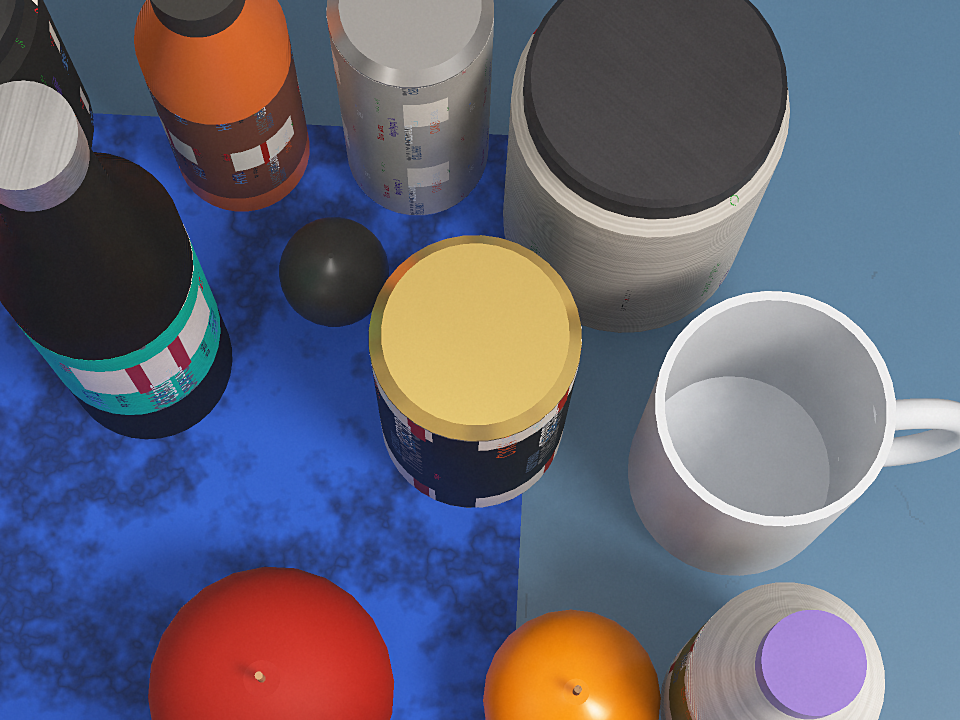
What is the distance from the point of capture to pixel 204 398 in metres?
0.719

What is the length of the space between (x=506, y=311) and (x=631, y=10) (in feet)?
0.334

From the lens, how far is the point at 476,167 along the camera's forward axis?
2.418 feet

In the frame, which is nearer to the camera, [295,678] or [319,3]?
[295,678]

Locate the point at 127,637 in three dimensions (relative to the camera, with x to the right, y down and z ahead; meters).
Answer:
(-0.125, 0.099, 0.718)

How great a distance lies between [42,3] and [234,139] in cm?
7.7

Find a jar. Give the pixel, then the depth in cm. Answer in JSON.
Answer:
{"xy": [643, 150], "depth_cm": 61.8}

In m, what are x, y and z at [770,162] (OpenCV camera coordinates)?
(0.091, -0.062, 0.637)

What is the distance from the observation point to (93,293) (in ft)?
1.918

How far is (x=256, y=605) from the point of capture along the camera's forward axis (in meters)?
0.652

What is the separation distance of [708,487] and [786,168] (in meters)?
0.128

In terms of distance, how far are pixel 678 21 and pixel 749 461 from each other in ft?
0.593

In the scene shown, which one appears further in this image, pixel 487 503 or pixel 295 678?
pixel 487 503

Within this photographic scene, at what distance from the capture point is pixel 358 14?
634 millimetres

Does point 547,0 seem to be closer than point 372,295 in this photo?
No

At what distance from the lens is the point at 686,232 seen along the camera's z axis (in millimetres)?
632

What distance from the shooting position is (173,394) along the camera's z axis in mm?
688

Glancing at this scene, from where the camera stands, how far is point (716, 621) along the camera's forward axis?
61.8cm
